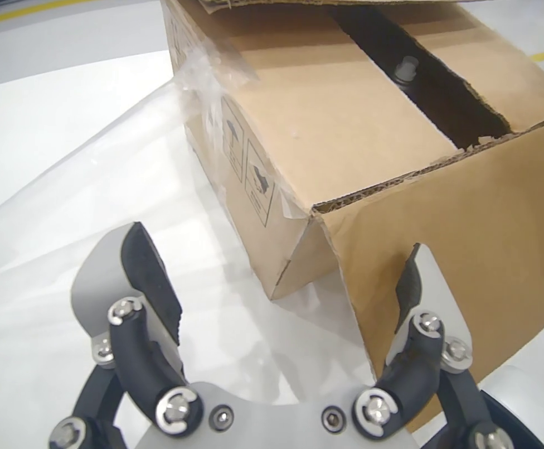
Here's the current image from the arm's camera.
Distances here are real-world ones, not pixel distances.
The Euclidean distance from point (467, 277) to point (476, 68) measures 18.2 cm.
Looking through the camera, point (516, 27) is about 240.6 cm away.
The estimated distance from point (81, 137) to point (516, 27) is 387.3 cm.
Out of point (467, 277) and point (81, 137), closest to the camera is point (467, 277).
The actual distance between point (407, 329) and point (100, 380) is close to 9.5 cm.
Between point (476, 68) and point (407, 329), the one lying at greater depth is point (476, 68).
